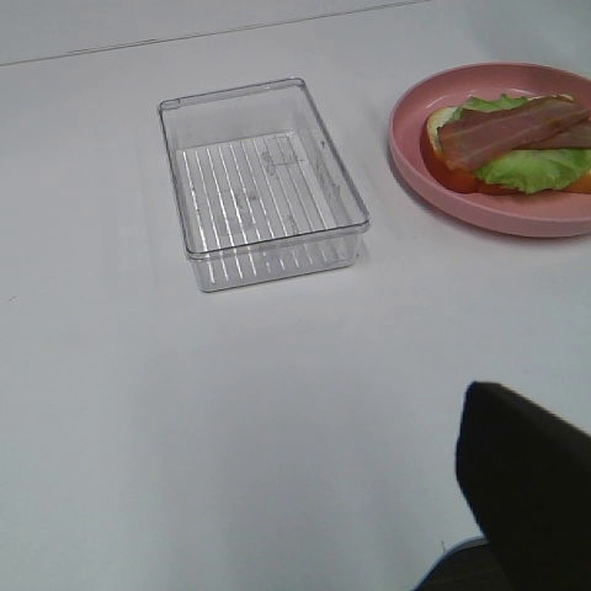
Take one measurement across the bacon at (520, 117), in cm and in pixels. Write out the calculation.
Physical size ≈ 11.5 cm
Opposite edges: (443, 151), (565, 98)
Size in the image = √((565 − 443)² + (151 − 98)²) = 133 px
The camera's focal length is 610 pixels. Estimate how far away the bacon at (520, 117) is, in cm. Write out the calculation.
Distance = focal length × physical size / size in the image = 610 × 11.5 / 133 = 52.7 cm
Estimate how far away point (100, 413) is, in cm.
40.1
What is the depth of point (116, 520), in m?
0.355
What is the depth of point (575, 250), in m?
0.460
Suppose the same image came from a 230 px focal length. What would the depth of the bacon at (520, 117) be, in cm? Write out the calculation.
Distance = focal length × physical size / size in the image = 230 × 11.5 / 133 = 19.9 cm
